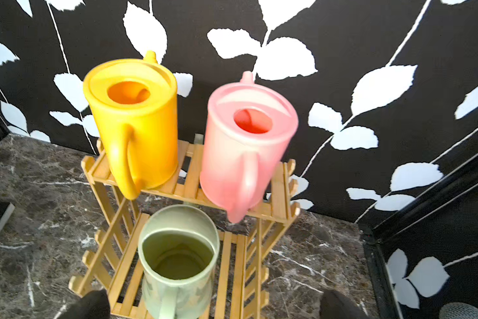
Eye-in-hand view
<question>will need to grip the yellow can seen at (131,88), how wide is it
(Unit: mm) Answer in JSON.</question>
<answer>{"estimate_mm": 84}</answer>
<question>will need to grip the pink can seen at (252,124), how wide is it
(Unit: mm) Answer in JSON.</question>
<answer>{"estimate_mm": 80}</answer>
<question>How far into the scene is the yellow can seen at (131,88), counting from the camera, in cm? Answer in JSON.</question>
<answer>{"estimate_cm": 23.8}</answer>
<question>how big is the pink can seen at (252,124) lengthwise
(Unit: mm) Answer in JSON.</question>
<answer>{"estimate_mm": 143}</answer>
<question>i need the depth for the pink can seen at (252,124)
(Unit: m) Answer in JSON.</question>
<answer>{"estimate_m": 0.237}</answer>
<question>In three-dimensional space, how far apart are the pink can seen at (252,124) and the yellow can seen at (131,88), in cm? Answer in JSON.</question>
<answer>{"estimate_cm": 13.7}</answer>
